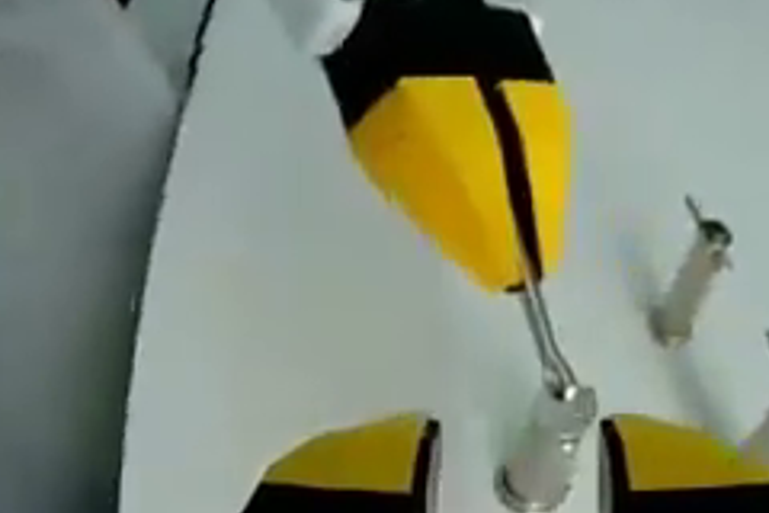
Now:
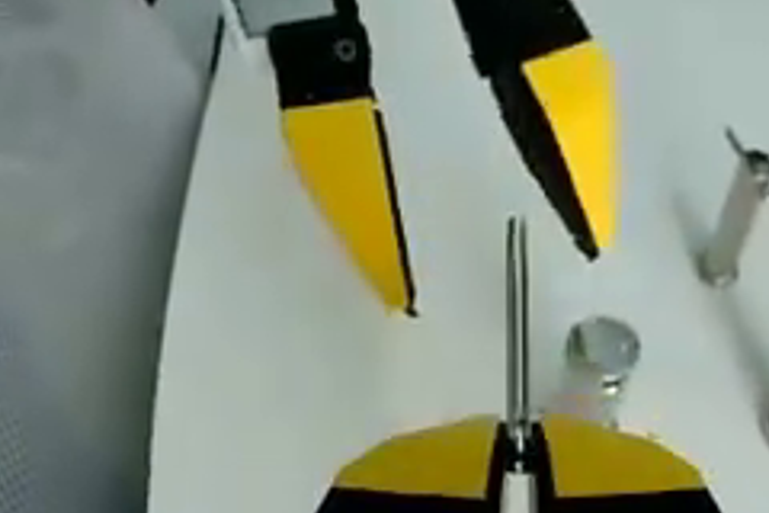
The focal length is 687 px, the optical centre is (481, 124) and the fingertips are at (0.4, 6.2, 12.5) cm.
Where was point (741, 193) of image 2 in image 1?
[697, 261]
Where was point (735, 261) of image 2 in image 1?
[689, 323]
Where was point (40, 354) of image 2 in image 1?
[1, 357]
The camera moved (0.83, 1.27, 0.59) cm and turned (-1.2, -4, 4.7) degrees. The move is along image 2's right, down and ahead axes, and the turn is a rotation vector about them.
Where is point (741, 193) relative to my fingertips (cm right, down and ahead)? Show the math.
In image 1: (697, 261)
Lens distortion: small
Without the rotation = (697, 261) rotated by (1.2, 4, -4.7) degrees = (760, 229)
Disparity in y = 229 - 193 = 36 px
Pixels from centre = 229 - 124 = 105 px
Depth = (focal length · move down - pixels from centre · move ahead) / disparity = (687 · 1.27 - 105 · 0.59) / 36 = (872.49 - 61.95) / 36 = 810.54 / 36 = 22.5 cm
Right of the camera ≈ 9.0 cm
Down from the camera ≈ 2.4 cm
From the fingertips = (right, down, depth) - fingertips = (9.0, 2.4, 22.5) - (0.4, 6.2, 12.5) = (8.6, -3.8, 10.0) cm
Is that point where the fingertips would close? no
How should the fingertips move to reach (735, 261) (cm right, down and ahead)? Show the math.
In image 1: (689, 323)
Lens distortion: too large to triangulate
Estimated depth ≈ 24.8 cm
Right of the camera ≈ 9.8 cm
Down from the camera ≈ 5.3 cm
From the fingertips = (right, down, depth) - fingertips = (9.8, 5.3, 24.8) - (0.4, 6.2, 12.5) = (9.4, -0.9, 12.3) cm
Is that point where the fingertips would close? no
